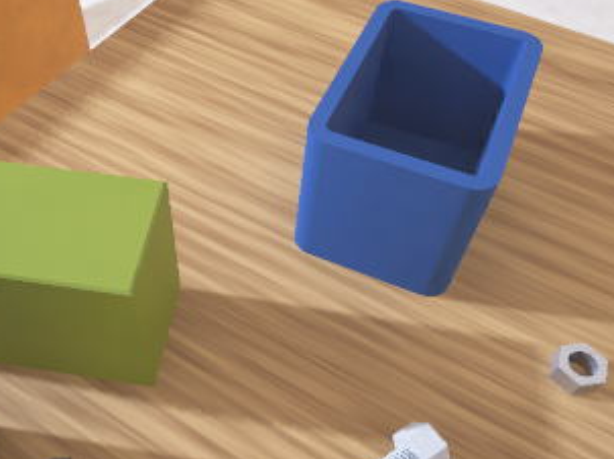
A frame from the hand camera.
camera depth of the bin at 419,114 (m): 0.369
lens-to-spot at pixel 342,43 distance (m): 0.435
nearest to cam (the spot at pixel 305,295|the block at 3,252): block at 3,252
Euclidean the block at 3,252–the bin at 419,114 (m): 0.238
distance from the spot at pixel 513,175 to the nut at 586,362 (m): 0.117
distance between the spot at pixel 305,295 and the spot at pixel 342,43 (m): 0.201
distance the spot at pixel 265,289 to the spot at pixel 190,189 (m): 0.076
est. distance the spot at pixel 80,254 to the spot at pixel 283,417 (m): 0.110
